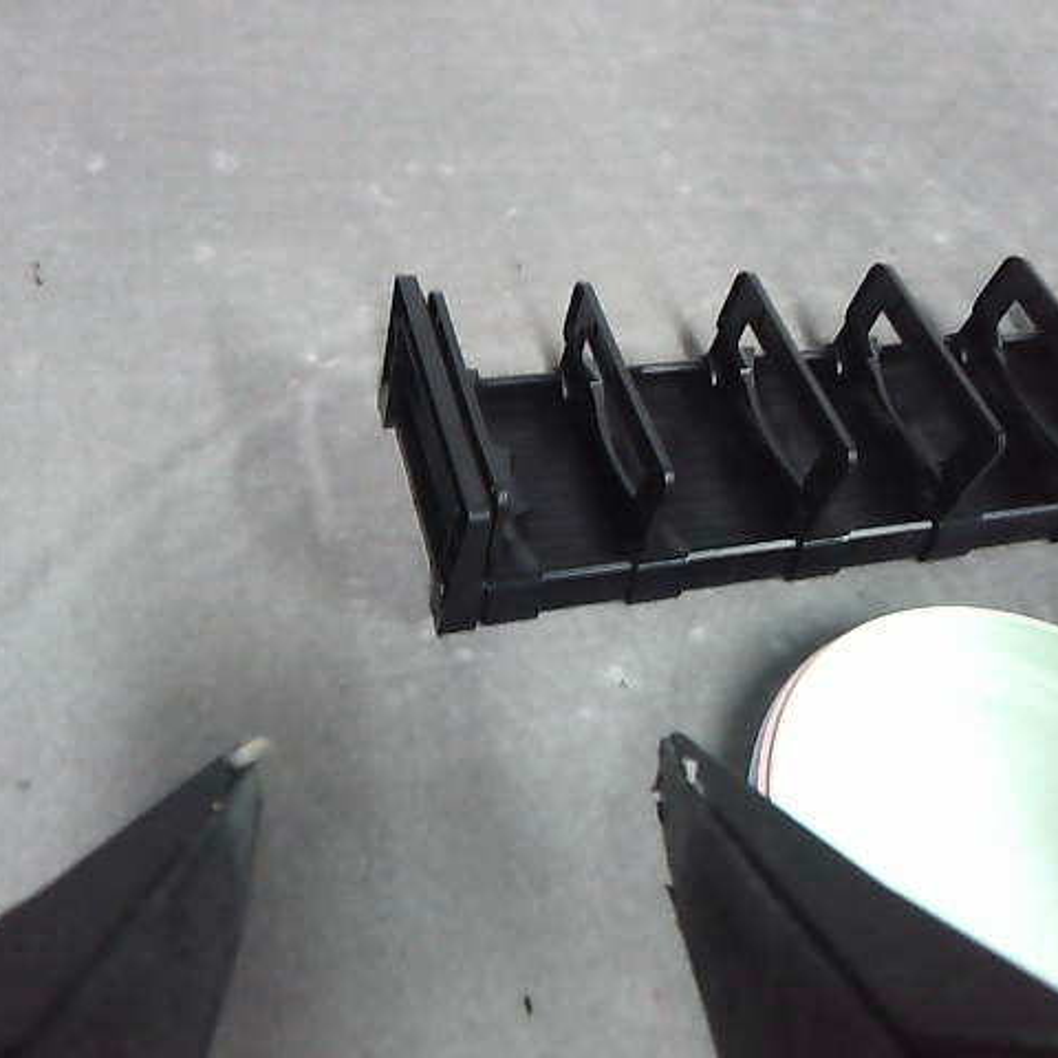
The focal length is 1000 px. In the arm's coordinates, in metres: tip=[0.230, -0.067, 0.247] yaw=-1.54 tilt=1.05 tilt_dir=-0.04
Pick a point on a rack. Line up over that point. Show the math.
Rack: pixel (754, 439)
Where the gripper would land: below the image
Offset right in the image ~ 0.155 m
Offset up in the image ~ 0.262 m
Image right, in the arm's axes = (cos(yaw), sin(yaw)) = (cos(-1.54), sin(-1.54)) = (0.031, -1.000)
Image up, in the arm's axes = (-sin(yaw), cos(yaw)) = (1.000, 0.031)
Move = offset right * image right + offset up * image up = 0.155 * (0.031, -1.000) + 0.262 * (1.000, 0.031) = (0.267, -0.147) m
Goal = tip + move = (0.230, -0.067) + (0.267, -0.147) = (0.497, -0.214) m
Distance to move = sqrt(0.267**2 + (-0.147)**2) = 0.305 m
Lined up before moving (within 0.02 m)? 0.305 >= 0.02, so no
